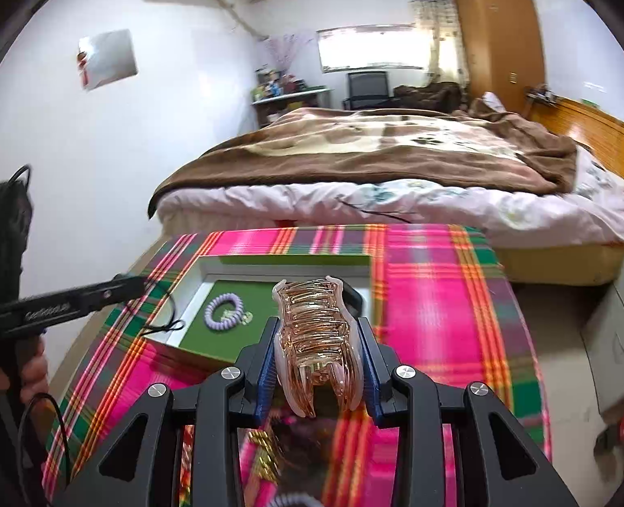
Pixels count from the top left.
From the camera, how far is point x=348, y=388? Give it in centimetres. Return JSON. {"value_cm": 8.9}
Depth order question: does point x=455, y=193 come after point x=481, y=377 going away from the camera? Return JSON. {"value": true}
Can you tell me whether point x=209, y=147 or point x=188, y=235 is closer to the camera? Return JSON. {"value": "point x=188, y=235"}
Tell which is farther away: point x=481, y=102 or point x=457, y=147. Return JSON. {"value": "point x=481, y=102"}
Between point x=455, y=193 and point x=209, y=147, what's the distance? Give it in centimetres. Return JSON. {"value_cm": 187.1}
